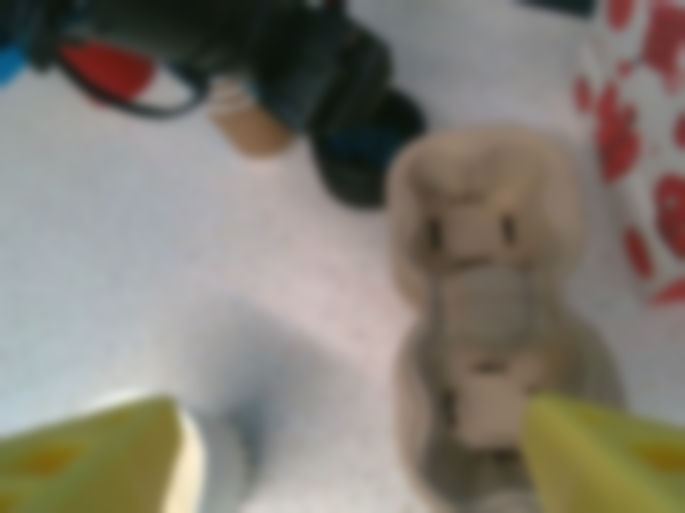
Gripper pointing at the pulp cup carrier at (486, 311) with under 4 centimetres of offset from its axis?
No.
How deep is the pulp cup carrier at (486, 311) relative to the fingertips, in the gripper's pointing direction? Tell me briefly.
Approx. 11.3 centimetres.
